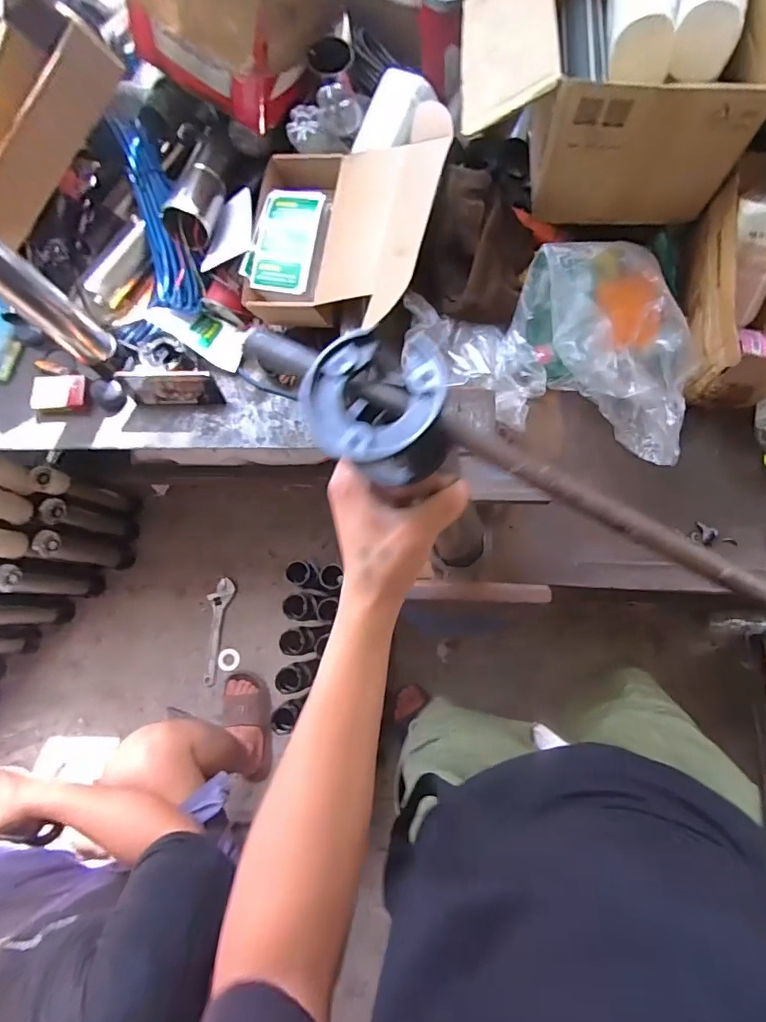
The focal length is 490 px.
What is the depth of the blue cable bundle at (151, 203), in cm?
84.2
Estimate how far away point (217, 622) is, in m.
1.385
